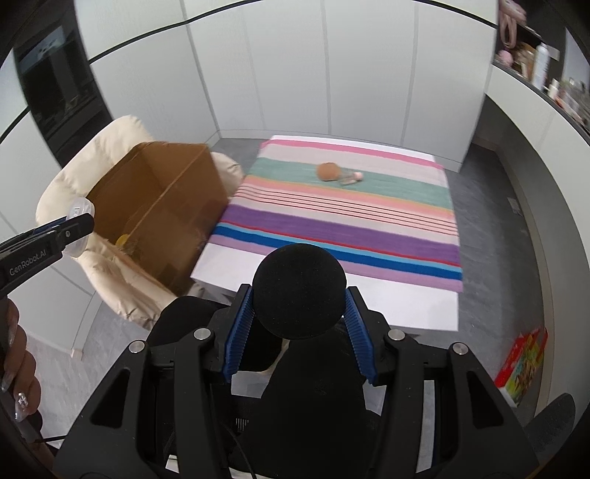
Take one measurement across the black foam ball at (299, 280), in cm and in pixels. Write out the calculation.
Real span ≈ 5.0 cm
Opposite edges: (299, 243), (299, 338)
Span in the image = 338 - 243 = 95 px
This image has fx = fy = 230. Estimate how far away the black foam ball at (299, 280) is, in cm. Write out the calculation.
Depth = focal length · real span / span in the image = 230 · 5.0 / 95 = 12.1 cm
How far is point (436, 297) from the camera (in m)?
0.364
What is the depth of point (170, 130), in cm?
118.4
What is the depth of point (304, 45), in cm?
92.4
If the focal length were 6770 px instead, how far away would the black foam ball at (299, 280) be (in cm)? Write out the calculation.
Depth = focal length · real span / span in the image = 6770 · 5.0 / 95 = 356.3 cm
